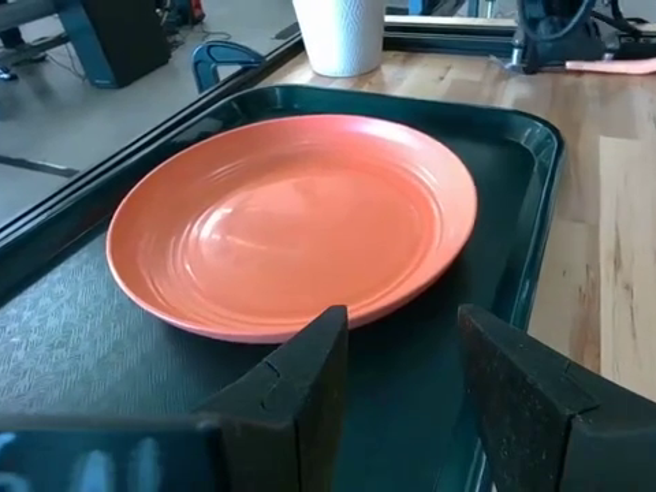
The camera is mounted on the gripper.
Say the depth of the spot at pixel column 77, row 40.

Around 3.356 m.

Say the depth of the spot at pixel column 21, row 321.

Around 0.306 m.

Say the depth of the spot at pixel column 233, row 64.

Around 0.600 m.

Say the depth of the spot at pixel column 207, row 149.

Around 0.378 m.

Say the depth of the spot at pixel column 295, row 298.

Around 0.280 m.

